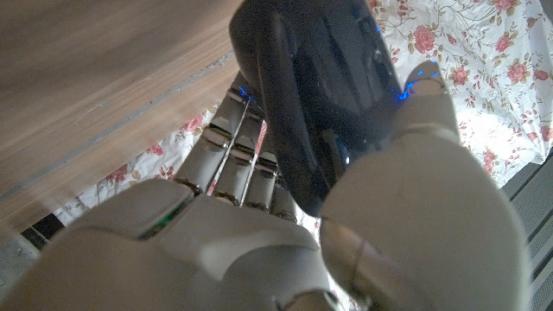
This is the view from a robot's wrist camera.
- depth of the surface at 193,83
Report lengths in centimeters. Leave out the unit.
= 26.3
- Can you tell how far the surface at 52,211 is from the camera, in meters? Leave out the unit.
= 0.407
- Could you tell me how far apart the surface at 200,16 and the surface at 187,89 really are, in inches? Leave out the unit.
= 5.6
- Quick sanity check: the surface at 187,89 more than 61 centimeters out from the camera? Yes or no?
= no
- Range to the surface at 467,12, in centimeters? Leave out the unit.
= 66.6
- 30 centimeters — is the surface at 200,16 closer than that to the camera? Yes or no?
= yes
